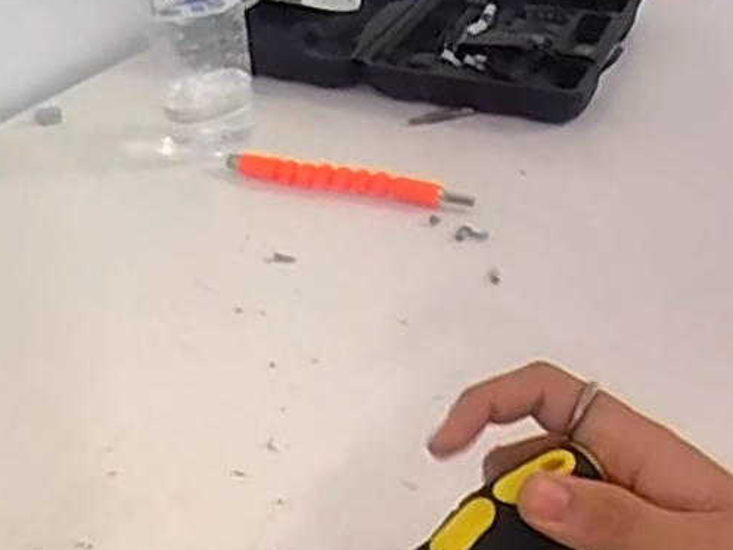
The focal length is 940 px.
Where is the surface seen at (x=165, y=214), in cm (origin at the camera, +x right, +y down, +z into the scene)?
(-12.6, -3.8, 58.5)

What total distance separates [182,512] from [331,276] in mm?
170

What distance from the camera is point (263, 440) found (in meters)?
0.440

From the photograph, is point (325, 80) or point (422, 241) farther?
point (325, 80)

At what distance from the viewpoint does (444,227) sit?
1.845 feet

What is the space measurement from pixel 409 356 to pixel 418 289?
50mm

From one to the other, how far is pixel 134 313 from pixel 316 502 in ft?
0.557

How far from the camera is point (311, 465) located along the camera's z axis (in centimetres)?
42.5

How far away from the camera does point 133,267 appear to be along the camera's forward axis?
1.797ft

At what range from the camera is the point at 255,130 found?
636 millimetres

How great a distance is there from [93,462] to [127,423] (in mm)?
25

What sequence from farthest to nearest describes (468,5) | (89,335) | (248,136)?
1. (468,5)
2. (248,136)
3. (89,335)

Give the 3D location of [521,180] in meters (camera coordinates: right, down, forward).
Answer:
(0.098, -0.060, 0.603)

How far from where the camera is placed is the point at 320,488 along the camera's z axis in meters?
0.415

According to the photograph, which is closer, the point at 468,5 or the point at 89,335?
the point at 89,335

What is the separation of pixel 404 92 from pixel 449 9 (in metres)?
0.130

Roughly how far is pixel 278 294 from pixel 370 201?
9.9 cm

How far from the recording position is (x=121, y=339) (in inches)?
19.77

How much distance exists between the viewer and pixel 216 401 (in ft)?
1.520

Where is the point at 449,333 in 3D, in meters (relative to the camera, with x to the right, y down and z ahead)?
(0.043, 0.031, 0.490)

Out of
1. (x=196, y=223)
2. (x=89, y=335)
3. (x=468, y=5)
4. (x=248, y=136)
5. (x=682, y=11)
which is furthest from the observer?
(x=682, y=11)

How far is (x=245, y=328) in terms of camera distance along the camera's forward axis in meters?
0.503

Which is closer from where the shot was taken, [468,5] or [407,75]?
[407,75]
